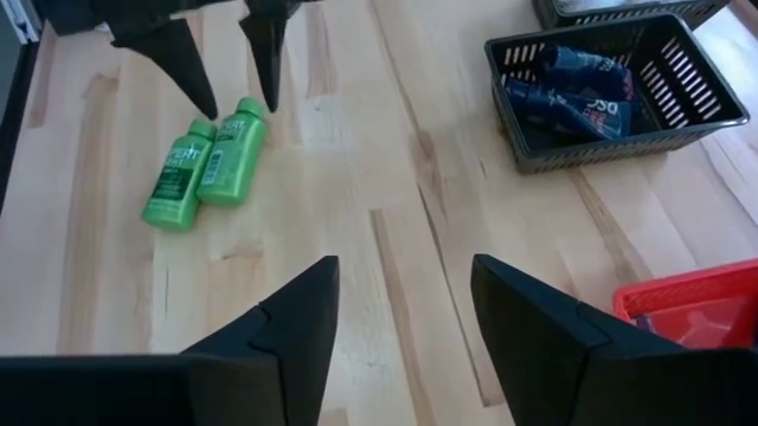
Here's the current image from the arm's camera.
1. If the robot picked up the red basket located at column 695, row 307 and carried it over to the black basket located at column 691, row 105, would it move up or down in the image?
up
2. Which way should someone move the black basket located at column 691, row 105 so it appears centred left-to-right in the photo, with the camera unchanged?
left
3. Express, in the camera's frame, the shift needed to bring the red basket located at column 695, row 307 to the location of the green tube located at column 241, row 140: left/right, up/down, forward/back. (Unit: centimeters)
32.4 cm to the left, 12.2 cm up and 6.4 cm forward
